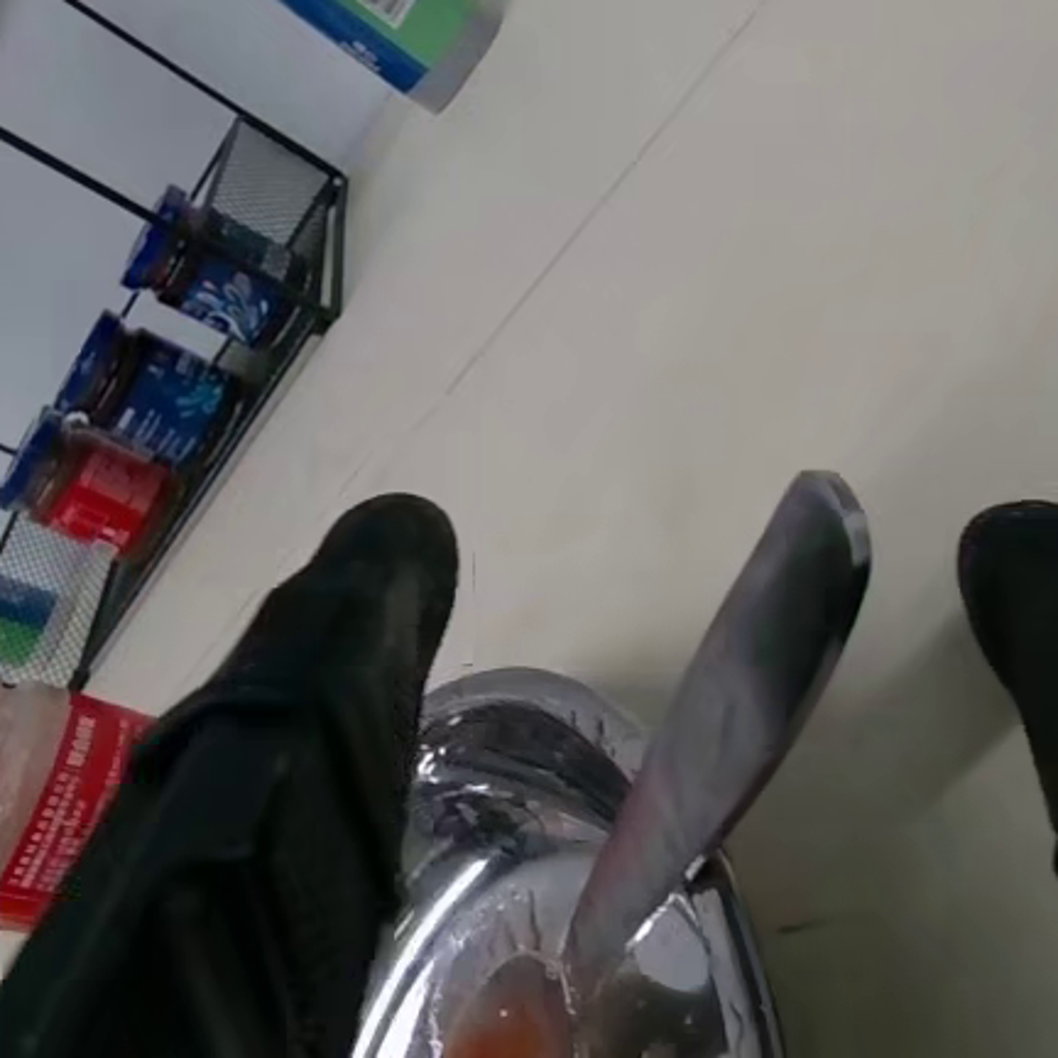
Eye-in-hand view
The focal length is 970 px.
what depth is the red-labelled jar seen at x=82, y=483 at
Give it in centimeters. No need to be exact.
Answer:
Close to 51 centimeters.
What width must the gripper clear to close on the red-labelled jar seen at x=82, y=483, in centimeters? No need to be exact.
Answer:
Around 5 centimeters, I'd say.
